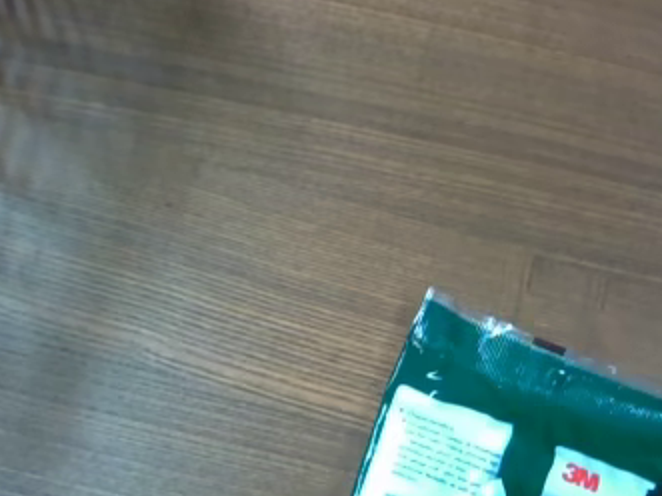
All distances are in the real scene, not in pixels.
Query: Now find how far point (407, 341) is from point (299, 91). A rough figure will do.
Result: 14cm
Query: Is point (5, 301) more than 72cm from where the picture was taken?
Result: no
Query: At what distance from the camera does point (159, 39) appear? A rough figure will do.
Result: 33cm
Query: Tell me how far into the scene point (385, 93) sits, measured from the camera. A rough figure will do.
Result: 33cm
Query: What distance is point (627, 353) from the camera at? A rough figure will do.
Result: 30cm
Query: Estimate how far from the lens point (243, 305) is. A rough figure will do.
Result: 29cm
